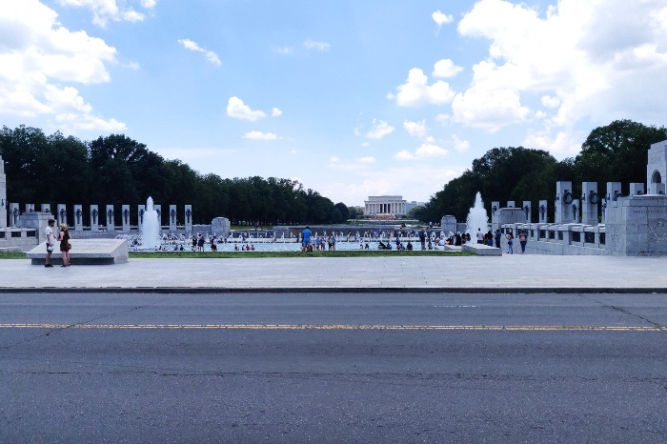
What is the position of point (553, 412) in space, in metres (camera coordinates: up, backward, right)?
(-1.84, -6.20, 2.12)

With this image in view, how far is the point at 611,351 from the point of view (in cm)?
890

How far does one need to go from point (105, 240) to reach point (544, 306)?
2082 cm

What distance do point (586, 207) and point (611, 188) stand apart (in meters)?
2.51

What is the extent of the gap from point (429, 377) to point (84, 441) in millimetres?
3802

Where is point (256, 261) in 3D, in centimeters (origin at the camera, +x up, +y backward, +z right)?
(-174, -2821, -336)

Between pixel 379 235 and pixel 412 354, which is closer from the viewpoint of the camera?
pixel 412 354

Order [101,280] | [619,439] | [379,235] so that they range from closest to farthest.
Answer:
[619,439]
[101,280]
[379,235]

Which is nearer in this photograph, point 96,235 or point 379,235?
point 96,235

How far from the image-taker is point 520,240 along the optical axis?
4282cm

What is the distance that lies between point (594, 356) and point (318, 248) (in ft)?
138

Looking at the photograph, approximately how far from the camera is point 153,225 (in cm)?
6681

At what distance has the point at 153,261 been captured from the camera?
28.3 meters

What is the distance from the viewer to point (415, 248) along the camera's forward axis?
53.4 meters

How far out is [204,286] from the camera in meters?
17.6

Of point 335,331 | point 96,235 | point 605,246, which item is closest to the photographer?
point 335,331

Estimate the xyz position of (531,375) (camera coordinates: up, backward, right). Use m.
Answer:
(-1.81, -7.55, 2.32)

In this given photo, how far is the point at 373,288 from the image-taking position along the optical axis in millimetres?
16791

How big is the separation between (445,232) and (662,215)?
43.8 meters

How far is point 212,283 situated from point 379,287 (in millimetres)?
4934

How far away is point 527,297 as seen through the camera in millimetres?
15390

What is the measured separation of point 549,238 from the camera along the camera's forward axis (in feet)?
136

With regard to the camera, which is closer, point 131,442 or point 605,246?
point 131,442
